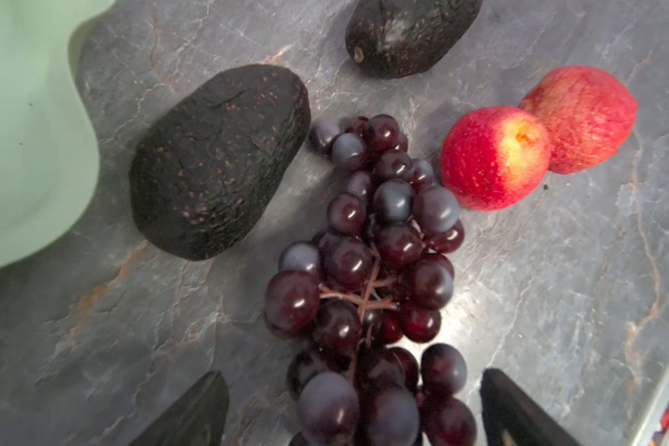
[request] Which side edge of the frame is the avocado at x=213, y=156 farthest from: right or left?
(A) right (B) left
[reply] (A) right
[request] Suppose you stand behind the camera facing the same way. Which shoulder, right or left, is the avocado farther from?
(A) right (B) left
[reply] (A) right
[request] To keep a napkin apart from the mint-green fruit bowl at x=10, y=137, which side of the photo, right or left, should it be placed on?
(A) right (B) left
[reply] (A) right
